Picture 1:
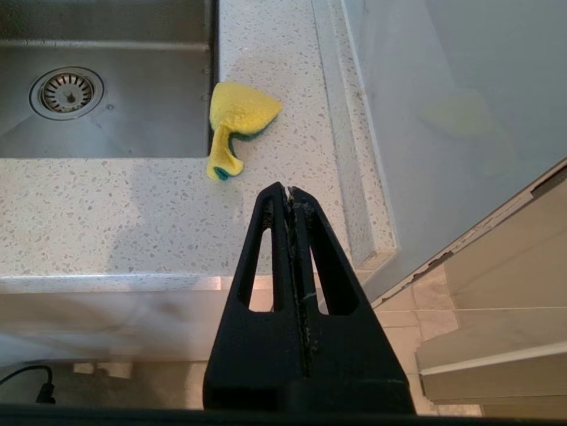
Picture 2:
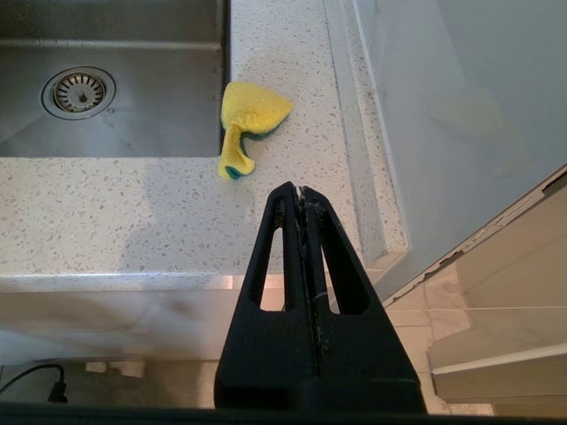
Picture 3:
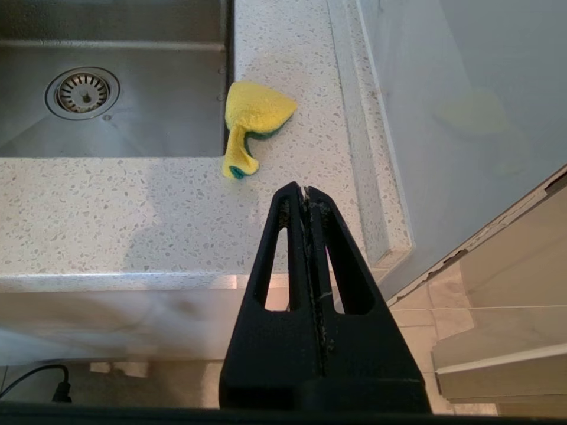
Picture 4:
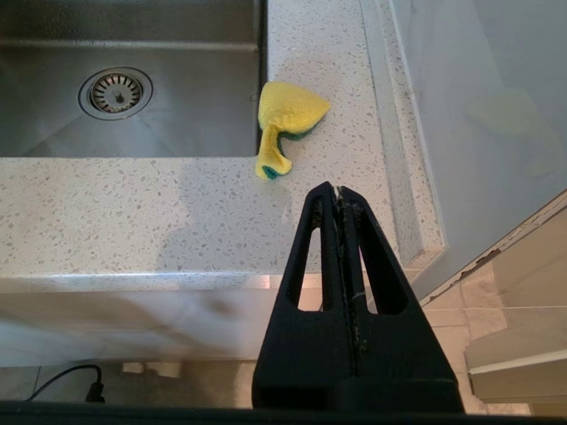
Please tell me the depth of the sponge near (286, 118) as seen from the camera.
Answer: 0.276 metres
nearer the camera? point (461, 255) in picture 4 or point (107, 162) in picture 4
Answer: point (461, 255) in picture 4
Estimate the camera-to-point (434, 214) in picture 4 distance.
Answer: 0.218 metres
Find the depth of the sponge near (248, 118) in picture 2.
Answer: 0.274 metres
